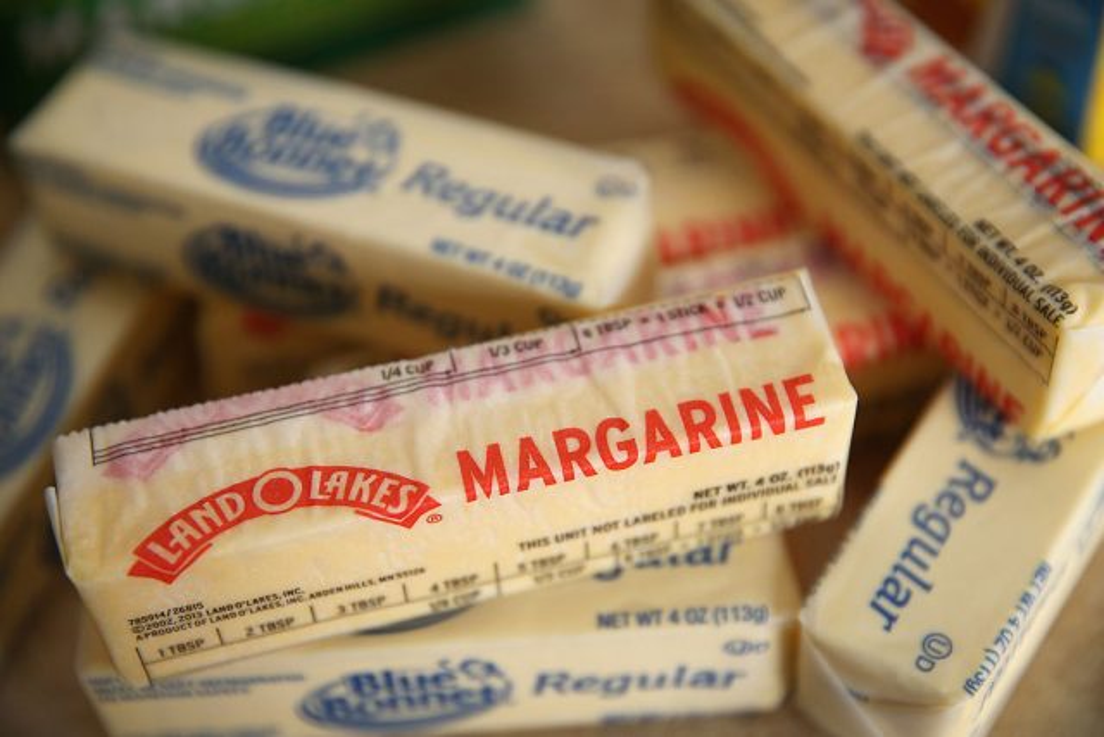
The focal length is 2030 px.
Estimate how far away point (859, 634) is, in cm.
31.5
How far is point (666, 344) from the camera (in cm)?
30.9
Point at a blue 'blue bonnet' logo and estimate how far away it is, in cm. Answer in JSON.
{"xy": [301, 152], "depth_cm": 35.1}
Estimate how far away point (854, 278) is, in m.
0.363
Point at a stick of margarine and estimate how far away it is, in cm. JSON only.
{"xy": [449, 473], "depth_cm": 29.7}
